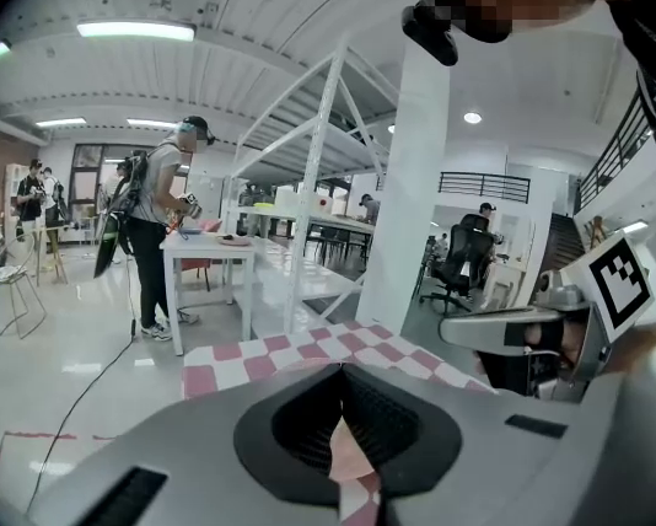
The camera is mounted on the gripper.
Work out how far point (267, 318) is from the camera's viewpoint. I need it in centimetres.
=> Roughly 153.7 centimetres from the viewpoint.
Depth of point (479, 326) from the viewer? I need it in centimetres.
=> About 11.7 centimetres from the camera.
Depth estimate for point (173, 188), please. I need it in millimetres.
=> Close to 3776 millimetres.
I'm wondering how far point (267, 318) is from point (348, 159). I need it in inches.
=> Somewhere around 55.2 inches.
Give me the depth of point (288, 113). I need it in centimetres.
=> Point (288, 113) sits about 131.3 centimetres away.
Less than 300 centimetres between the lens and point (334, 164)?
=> Yes
